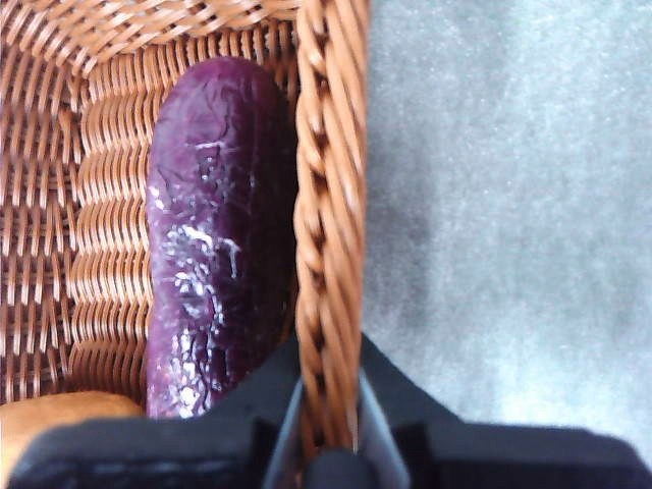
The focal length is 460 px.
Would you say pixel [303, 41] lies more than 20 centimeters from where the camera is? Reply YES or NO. NO.
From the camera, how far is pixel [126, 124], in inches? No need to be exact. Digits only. 8
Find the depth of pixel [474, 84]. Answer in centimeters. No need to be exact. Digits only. 15
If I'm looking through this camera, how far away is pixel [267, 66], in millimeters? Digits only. 170
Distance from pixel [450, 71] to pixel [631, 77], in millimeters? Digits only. 51
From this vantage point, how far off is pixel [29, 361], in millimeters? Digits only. 208
